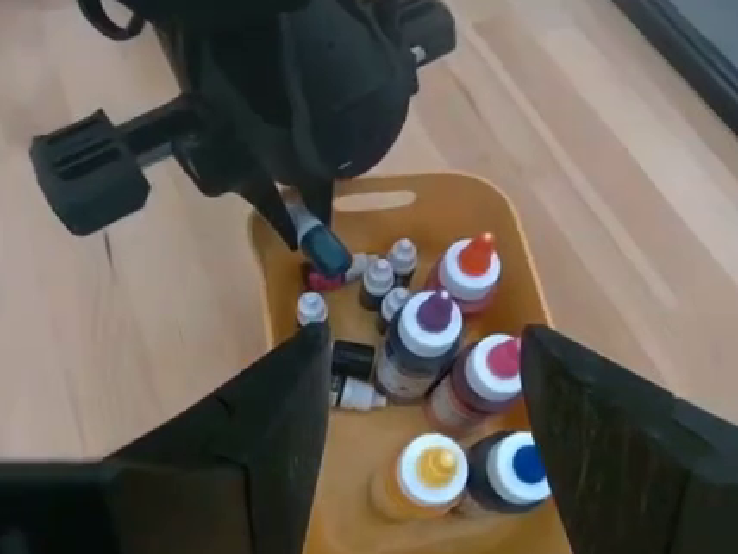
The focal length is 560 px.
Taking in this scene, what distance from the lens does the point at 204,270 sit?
360 millimetres

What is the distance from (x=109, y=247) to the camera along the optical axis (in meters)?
0.362

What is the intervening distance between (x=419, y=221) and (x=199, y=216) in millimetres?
150

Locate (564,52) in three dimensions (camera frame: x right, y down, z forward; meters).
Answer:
(0.169, -0.193, 0.477)

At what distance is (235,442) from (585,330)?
338 mm

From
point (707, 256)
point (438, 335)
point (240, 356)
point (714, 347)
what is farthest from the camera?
point (707, 256)

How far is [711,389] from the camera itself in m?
0.351

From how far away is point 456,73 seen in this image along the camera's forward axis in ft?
1.496

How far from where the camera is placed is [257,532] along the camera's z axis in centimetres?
6.1

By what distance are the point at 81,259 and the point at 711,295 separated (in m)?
0.418

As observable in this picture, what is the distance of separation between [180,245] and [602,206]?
0.298 metres

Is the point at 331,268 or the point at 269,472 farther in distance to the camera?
the point at 331,268

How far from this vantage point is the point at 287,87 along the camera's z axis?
18.1cm

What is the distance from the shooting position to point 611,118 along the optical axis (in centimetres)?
44.7

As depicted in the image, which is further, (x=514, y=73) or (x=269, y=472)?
(x=514, y=73)

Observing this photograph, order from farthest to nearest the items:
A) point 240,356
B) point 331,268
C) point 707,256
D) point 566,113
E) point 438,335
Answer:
1. point 566,113
2. point 707,256
3. point 240,356
4. point 331,268
5. point 438,335

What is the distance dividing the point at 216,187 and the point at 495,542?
0.232 meters

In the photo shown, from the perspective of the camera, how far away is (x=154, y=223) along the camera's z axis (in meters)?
0.372

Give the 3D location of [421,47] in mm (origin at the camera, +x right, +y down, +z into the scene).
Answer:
(23, -100, 242)

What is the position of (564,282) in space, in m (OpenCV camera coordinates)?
(0.132, 0.003, 0.377)

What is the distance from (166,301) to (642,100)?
402 mm

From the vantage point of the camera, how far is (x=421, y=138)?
1.383ft

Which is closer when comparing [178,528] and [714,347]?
[178,528]
